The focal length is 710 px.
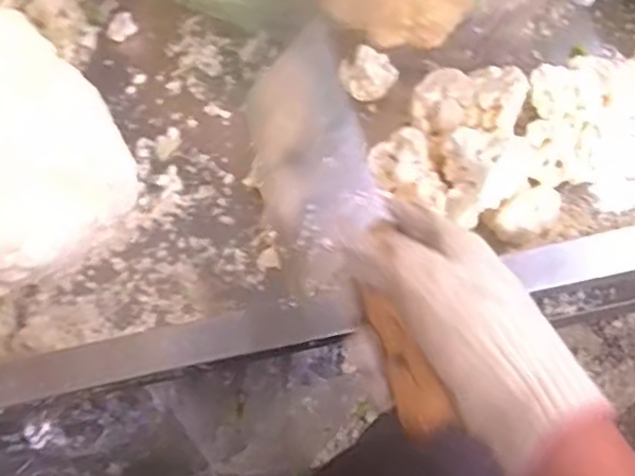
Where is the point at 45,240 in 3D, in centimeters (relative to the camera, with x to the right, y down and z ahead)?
(-14.8, 0.3, 40.1)

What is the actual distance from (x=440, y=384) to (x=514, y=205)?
0.262 meters

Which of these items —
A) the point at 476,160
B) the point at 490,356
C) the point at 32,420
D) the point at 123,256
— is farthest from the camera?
the point at 32,420

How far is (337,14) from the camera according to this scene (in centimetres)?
61.7

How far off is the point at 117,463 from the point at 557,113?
0.505 m

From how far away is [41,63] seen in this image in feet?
1.355

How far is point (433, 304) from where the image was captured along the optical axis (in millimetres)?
322

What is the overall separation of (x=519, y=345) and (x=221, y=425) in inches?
16.30

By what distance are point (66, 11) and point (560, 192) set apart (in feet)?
1.512

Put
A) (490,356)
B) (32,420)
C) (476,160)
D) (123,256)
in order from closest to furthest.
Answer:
(490,356), (476,160), (123,256), (32,420)

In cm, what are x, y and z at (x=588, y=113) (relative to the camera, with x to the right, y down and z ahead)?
(21.6, -9.6, 56.6)

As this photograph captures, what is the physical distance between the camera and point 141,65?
0.666 m

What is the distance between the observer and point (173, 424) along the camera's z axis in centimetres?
66.5

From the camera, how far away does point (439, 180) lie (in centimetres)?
55.0

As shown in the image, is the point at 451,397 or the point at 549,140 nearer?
the point at 451,397

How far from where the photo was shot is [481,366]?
0.306 meters

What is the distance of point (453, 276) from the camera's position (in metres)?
0.325

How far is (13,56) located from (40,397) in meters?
0.212

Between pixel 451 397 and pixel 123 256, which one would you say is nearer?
pixel 451 397

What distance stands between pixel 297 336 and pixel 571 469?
0.232 meters

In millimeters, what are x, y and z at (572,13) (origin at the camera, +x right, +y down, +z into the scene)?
(238, -205, 674)

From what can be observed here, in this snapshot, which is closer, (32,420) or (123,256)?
(123,256)

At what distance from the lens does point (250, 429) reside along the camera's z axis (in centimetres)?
65.2
